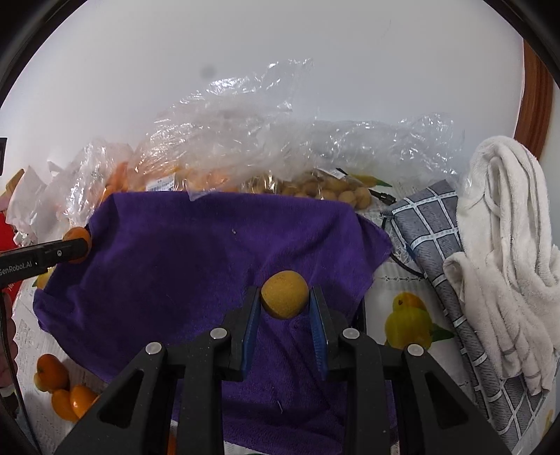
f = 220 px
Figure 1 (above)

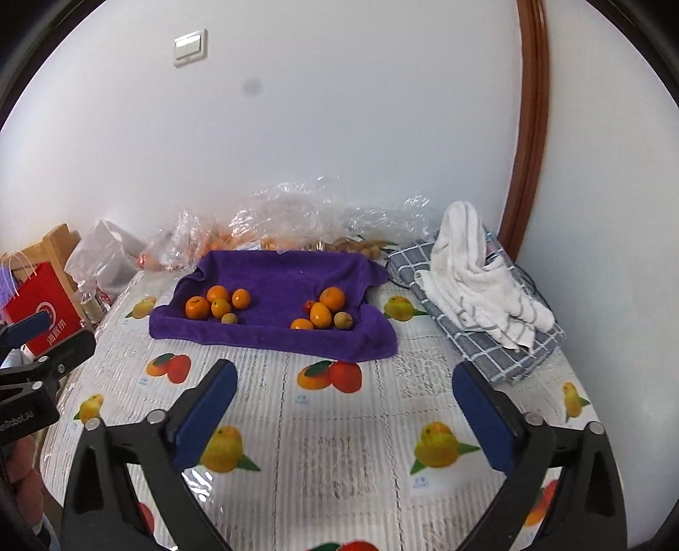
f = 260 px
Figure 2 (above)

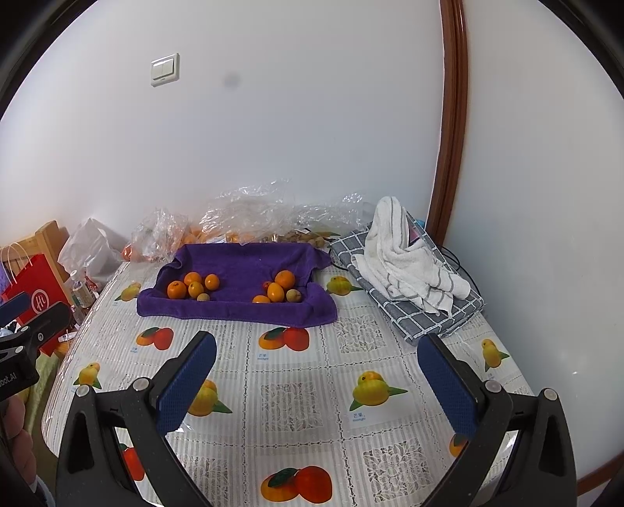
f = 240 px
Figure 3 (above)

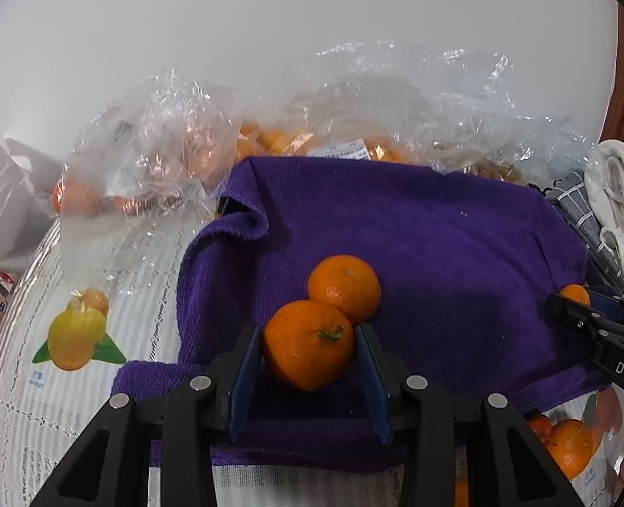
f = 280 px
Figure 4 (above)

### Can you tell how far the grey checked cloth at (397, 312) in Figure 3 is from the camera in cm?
approx. 39.7 cm

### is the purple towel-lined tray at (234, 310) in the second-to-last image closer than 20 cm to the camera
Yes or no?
no

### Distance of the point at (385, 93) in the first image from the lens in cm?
approx. 23.2 cm

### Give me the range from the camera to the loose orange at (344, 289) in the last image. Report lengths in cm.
approx. 13.9 cm

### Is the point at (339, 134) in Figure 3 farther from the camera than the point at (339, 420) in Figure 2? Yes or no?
yes

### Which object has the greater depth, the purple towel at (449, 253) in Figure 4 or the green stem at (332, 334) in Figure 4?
the purple towel

